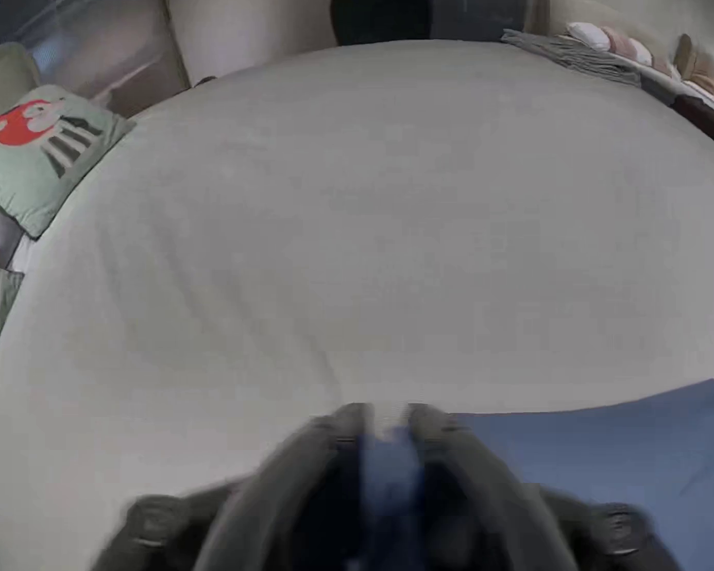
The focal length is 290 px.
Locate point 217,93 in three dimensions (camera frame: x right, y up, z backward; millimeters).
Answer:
(-324, 419, -518)

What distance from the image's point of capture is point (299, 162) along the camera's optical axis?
256mm

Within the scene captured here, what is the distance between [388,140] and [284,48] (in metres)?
2.218

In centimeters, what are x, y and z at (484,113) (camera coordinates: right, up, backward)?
(13.8, 19.6, -27.1)

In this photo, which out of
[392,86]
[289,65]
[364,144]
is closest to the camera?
[364,144]

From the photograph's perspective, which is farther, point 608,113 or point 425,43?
point 425,43

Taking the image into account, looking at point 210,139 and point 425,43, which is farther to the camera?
point 425,43

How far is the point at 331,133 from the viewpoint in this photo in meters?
0.272

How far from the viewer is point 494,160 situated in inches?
8.80

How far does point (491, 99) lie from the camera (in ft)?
0.983

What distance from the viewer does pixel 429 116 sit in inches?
10.72

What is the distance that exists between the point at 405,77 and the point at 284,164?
278mm

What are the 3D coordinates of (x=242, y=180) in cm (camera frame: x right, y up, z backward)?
(-11.3, 10.0, -26.2)

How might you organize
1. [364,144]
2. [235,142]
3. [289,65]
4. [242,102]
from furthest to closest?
[289,65], [242,102], [235,142], [364,144]

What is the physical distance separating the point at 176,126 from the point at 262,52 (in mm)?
1919

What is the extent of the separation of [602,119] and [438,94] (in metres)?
0.241

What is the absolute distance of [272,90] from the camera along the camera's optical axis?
429mm

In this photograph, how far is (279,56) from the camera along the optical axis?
1.710 metres

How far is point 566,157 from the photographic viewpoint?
21.7 cm

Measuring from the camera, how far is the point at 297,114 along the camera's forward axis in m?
0.323

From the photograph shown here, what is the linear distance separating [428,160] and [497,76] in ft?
1.085

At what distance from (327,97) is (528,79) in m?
0.347

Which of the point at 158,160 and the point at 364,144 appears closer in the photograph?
the point at 364,144
